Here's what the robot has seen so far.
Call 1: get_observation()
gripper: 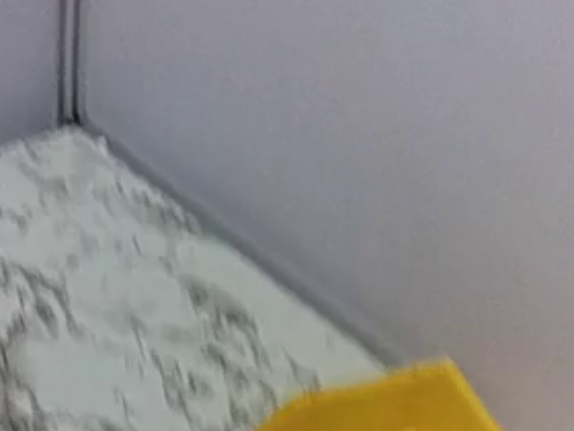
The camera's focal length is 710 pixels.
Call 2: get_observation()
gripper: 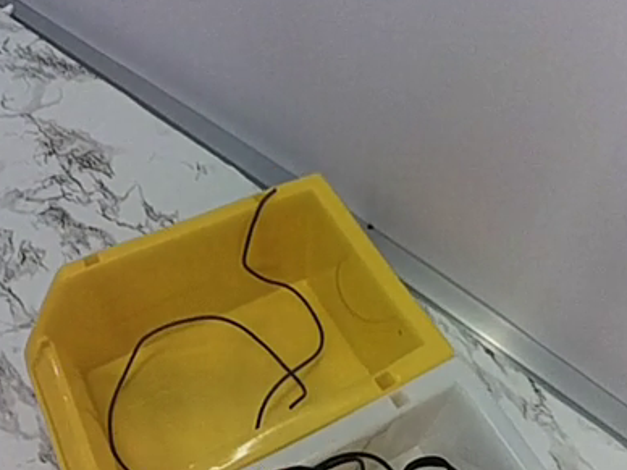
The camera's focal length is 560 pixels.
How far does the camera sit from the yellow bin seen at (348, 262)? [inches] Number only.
10.6
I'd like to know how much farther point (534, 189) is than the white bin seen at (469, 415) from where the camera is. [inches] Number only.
2.3
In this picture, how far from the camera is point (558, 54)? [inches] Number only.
8.7
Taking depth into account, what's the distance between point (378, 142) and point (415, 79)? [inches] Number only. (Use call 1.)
2.9
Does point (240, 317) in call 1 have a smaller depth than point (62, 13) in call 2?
no
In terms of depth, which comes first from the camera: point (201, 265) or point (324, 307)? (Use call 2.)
point (201, 265)
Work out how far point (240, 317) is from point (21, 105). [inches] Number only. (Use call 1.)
17.4
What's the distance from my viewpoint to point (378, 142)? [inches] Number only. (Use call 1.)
24.5
